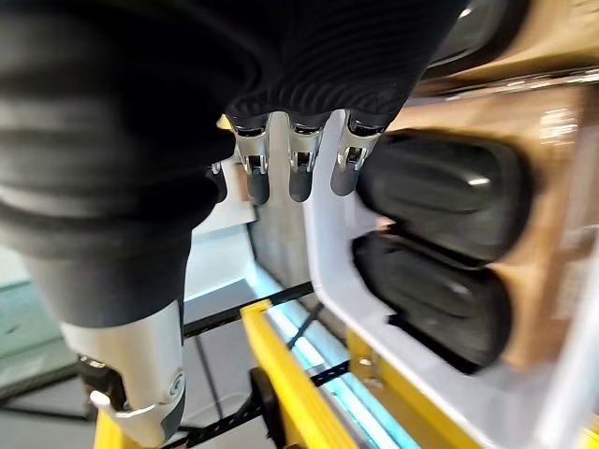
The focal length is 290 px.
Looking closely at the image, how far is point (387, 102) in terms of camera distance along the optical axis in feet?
0.297

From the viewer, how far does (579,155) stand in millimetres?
234

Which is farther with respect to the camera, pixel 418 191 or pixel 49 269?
pixel 418 191

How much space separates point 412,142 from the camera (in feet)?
1.156

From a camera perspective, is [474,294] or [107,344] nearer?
[107,344]

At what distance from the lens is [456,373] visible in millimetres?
366

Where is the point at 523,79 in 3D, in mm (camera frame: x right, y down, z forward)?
(202, -136, 248)

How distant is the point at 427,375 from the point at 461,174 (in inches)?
9.83

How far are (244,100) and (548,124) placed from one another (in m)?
0.283

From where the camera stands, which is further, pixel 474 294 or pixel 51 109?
pixel 474 294

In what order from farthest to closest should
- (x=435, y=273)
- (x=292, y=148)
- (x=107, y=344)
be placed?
(x=435, y=273)
(x=292, y=148)
(x=107, y=344)

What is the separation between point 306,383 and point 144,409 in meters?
0.520

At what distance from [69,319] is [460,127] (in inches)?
14.00

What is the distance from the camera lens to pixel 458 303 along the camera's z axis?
0.368 metres

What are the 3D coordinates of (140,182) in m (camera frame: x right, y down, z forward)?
(-0.025, -0.010, 0.052)

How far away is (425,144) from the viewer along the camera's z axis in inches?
13.28

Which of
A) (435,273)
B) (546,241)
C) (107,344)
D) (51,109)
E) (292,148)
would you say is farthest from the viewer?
(435,273)

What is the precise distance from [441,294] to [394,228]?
0.355ft

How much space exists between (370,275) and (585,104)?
0.337 m

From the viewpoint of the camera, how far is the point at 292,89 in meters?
0.077

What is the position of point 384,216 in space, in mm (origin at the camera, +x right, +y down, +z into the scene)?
(150, -34, 446)

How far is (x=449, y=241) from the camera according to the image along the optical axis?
0.347m

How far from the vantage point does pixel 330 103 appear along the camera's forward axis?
0.279 feet
